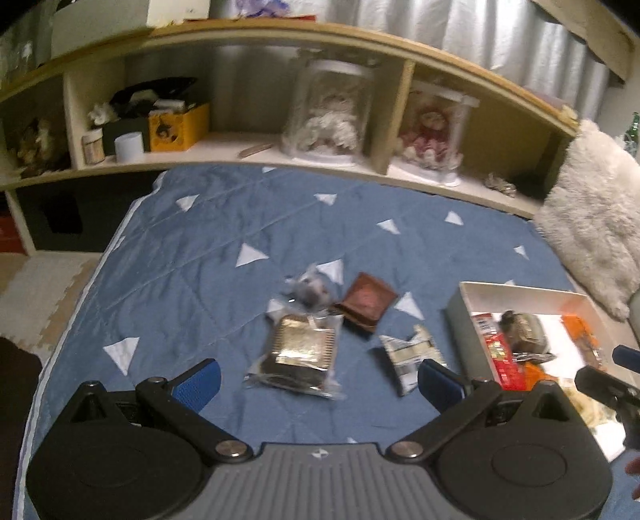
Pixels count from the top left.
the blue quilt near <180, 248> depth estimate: 13.3 inches
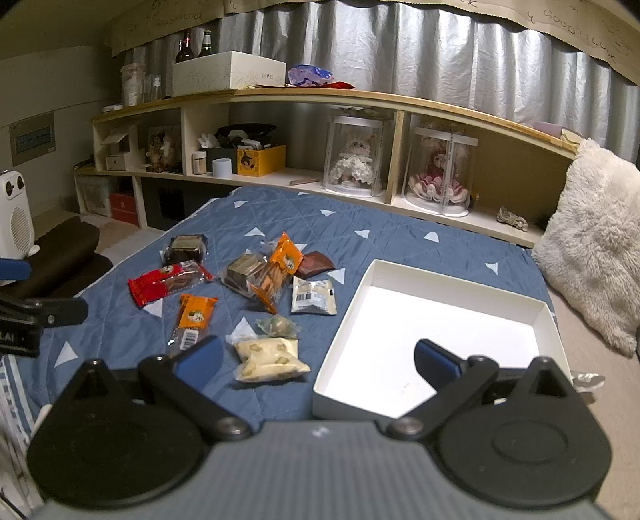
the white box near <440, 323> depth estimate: 16.9 inches
